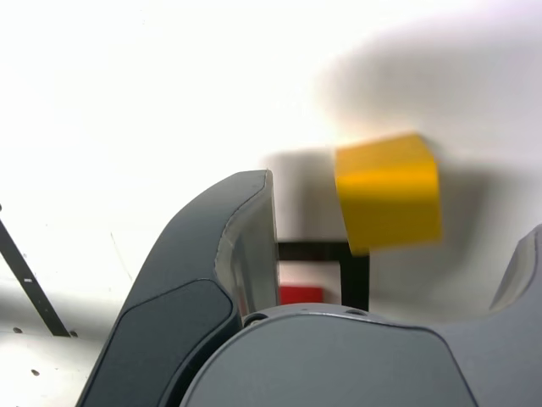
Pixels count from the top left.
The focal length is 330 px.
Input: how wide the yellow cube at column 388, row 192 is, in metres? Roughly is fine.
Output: ~0.04 m.
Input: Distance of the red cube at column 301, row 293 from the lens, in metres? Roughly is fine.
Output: ~0.23 m.
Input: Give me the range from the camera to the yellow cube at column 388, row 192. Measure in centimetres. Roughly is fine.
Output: ~14 cm.
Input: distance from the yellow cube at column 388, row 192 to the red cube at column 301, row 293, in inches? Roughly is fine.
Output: ~5 in.
